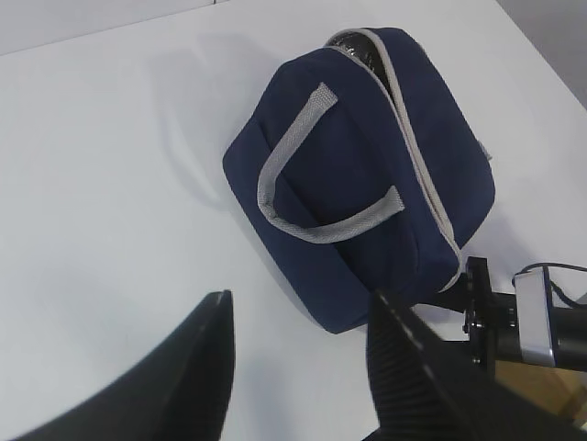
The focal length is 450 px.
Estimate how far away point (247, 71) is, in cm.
60.7
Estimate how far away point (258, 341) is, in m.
0.477
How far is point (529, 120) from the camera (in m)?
0.705
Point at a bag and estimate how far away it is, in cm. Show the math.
Position in the image: (358, 170)
Opposite edges: (294, 60), (430, 296)
Apparent span = sqrt((430 - 294)^2 + (296 - 60)^2) = 272 px
Actual span: about 22.7 cm
Distance = focal length * actual span / apparent span = 450 * 22.7 / 272 = 37.6 cm
